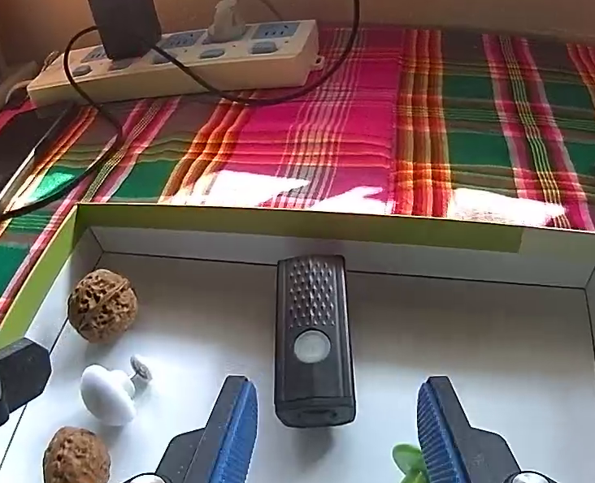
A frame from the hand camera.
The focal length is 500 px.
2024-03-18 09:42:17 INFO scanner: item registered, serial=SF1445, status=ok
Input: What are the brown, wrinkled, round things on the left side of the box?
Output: They look like walnuts.
Input: Please report the distance between the lens and the point at x=337, y=200. In centimeters, please. Leave out the unit.
Output: 25.6
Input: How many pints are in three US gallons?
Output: There are 24 pints in three US gallons.
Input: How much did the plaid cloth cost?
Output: Can't tell from the photo.
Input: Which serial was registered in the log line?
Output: SF1445
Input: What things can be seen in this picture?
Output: There is a dark handheld device, two walnuts, a white knob, a bit of something green, a shallow box, a plaid cloth, a power strip with cables and parts of a gripper.
